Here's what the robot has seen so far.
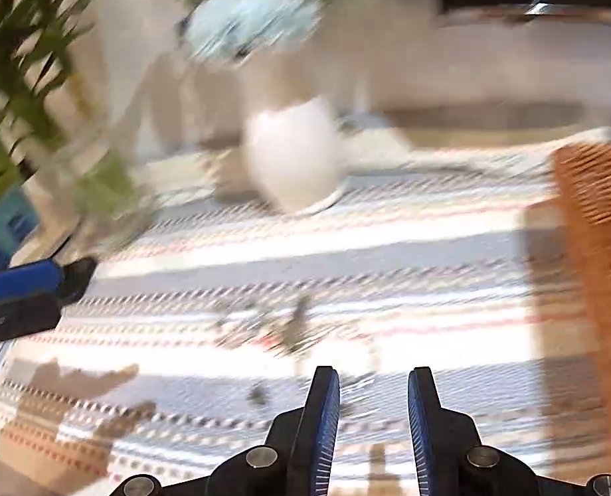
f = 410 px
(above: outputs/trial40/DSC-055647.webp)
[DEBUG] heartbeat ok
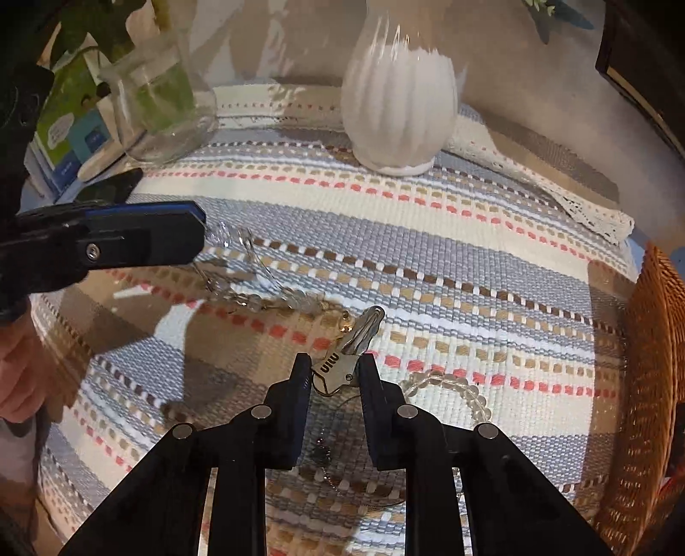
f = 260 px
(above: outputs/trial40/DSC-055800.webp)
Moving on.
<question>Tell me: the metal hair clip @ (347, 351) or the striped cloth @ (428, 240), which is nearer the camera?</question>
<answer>the metal hair clip</answer>
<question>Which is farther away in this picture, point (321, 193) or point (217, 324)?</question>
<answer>point (321, 193)</answer>
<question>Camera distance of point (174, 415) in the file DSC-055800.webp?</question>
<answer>~119 millimeters</answer>
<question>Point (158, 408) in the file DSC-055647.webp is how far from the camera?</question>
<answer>~284 millimeters</answer>
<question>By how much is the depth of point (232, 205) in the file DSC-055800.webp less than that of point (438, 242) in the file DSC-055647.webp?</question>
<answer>128 millimeters</answer>
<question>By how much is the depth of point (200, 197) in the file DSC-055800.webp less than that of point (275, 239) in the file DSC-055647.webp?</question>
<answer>191 millimeters</answer>
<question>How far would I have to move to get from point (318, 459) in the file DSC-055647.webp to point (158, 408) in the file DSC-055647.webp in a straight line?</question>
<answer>~247 millimeters</answer>
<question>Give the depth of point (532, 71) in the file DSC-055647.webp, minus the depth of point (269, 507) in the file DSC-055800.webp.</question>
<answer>273 millimeters</answer>
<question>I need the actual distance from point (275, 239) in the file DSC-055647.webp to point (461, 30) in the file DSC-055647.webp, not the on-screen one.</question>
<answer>~292 millimeters</answer>
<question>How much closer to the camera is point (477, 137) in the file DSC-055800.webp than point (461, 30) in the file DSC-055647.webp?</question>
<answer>156 millimeters</answer>
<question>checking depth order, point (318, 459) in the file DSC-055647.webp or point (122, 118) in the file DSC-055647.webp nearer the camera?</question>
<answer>point (318, 459) in the file DSC-055647.webp</answer>
